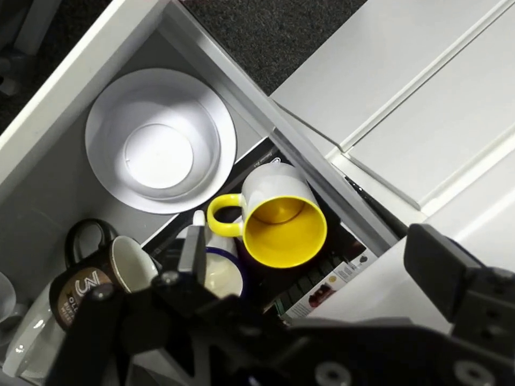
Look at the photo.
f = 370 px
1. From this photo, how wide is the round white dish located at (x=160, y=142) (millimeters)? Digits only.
166
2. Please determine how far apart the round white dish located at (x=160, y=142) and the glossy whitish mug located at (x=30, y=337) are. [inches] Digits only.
10.1
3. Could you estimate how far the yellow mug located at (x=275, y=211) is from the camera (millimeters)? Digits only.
440
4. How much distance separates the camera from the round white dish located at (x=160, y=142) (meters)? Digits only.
0.369
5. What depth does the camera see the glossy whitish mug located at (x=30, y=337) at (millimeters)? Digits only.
402
